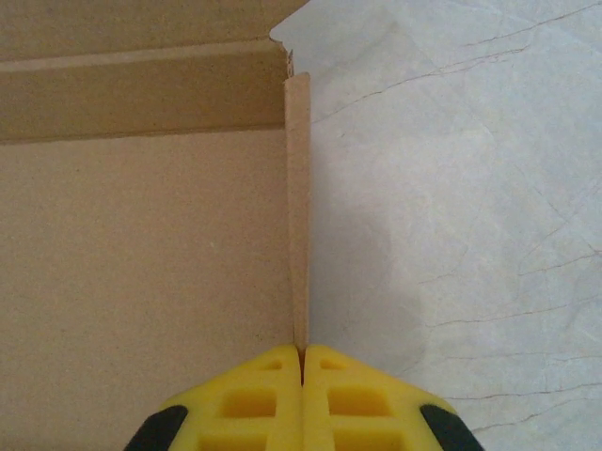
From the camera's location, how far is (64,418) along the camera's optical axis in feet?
0.449

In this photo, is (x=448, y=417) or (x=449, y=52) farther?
(x=449, y=52)

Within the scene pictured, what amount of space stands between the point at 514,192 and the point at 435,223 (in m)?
0.029

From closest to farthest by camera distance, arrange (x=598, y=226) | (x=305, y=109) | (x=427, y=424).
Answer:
(x=427, y=424) < (x=305, y=109) < (x=598, y=226)

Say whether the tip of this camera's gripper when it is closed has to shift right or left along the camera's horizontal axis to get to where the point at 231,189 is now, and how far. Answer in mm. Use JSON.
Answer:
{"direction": "left", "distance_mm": 25}

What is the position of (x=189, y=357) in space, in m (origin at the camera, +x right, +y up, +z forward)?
(-0.038, -0.047, 0.132)

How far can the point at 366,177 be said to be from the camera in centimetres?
13.7

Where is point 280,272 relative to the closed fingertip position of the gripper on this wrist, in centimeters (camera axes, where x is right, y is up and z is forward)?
(-0.7, 1.9, 3.6)

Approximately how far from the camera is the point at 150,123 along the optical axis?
0.431 ft

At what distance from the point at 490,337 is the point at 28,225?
17.7cm

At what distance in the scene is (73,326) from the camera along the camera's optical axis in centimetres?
13.7

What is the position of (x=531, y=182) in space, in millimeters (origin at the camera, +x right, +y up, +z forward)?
(83, 16, 129)

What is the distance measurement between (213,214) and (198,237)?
0.39 inches

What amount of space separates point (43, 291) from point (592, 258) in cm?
19.9

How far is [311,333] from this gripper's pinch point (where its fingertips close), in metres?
0.045

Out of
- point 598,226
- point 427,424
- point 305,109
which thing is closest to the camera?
point 427,424

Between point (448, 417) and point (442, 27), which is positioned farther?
point (442, 27)

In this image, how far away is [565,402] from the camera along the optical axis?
4.91 inches

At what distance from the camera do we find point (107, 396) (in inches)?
5.31

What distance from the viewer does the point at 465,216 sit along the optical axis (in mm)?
132

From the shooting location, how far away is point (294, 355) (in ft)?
0.275

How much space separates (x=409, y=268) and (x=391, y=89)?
0.066 meters

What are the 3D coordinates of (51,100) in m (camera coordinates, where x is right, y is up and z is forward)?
(-0.081, 0.042, 0.121)

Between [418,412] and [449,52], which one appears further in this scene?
[449,52]

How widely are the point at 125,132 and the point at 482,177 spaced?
131 mm

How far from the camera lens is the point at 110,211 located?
13.7cm

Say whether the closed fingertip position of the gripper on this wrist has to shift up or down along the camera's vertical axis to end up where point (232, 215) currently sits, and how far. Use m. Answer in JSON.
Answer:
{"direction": "up", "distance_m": 0.039}
